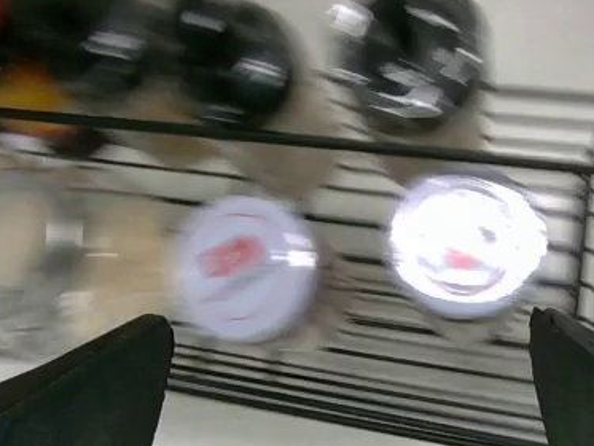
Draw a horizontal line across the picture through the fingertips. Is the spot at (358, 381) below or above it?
Below
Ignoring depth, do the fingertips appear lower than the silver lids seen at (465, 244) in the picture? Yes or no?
Yes
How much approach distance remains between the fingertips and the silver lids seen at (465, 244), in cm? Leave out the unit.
7.3
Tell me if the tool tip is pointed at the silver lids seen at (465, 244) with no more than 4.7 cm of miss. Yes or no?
No
